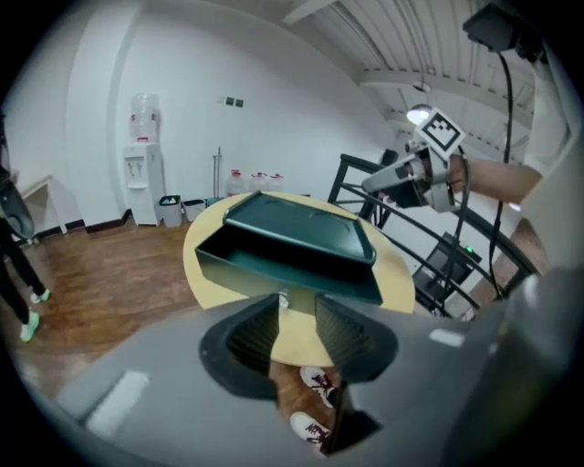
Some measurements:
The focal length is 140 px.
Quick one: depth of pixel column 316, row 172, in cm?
248.1 centimetres
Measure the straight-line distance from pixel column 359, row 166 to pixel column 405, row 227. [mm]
4364 millimetres
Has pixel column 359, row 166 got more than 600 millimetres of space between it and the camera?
yes
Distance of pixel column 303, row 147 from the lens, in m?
2.004 metres
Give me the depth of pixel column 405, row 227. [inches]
147.1 inches
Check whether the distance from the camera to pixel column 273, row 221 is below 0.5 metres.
yes
